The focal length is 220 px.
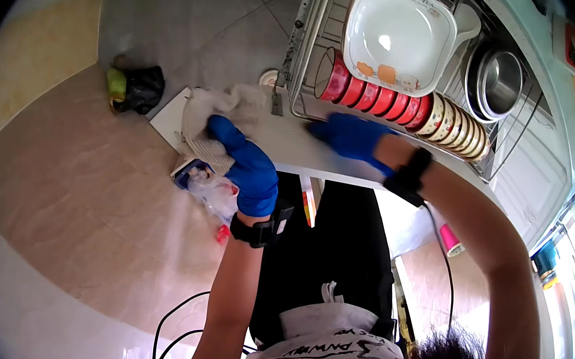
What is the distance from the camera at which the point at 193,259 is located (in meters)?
0.840

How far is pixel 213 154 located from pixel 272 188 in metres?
0.087

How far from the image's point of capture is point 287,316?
30.4 centimetres

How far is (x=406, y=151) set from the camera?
222 mm

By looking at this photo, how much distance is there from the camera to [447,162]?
48.2 cm

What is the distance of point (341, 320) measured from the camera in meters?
0.286

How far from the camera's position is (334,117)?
0.319 metres

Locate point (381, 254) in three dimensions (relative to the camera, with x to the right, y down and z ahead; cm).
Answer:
(19.8, 15.5, 41.0)

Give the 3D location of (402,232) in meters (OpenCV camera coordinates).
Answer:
(1.081, 0.489, 1.810)

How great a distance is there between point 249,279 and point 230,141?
0.185 m

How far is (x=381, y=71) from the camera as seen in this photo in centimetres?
31.1

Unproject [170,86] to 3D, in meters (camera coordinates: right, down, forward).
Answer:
(-0.521, -0.426, 0.817)

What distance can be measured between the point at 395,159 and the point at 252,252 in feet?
0.686

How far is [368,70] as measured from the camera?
30.7cm

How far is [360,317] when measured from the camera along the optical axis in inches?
11.69

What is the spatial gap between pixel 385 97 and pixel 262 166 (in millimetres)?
320

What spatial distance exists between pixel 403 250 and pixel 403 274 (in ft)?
0.850
